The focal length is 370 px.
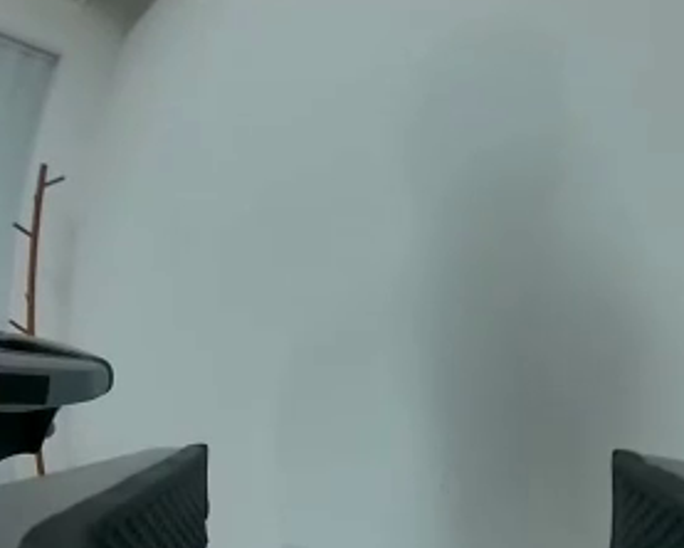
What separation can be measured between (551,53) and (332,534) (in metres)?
0.722

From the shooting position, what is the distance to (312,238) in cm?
58.2

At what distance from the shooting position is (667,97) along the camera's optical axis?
27.7 centimetres

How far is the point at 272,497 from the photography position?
22.61 inches

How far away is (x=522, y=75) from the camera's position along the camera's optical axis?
0.389 metres

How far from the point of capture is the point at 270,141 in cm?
68.1

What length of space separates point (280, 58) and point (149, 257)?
58.3cm

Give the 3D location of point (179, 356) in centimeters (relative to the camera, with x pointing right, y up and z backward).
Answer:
(-35.4, -17.7, -79.0)

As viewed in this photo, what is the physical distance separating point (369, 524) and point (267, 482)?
0.203 m

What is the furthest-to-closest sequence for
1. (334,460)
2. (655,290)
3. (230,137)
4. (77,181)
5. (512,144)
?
1. (77,181)
2. (230,137)
3. (334,460)
4. (512,144)
5. (655,290)

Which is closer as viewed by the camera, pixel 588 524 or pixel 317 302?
pixel 588 524

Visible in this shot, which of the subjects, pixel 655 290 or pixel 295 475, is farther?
pixel 295 475

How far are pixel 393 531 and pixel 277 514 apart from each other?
0.732ft

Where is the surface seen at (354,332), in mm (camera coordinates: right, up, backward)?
(16, -80, -510)

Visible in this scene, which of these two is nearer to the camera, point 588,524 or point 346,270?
point 588,524

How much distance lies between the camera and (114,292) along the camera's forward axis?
107.5 cm

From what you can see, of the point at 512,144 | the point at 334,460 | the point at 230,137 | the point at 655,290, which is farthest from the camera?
the point at 230,137

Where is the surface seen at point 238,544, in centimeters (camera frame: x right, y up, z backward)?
(-20.9, -49.7, -61.4)

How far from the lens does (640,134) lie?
0.297 meters

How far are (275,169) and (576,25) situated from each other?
521mm

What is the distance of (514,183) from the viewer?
38.7cm

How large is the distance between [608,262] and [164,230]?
922mm

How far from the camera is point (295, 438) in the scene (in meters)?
0.559
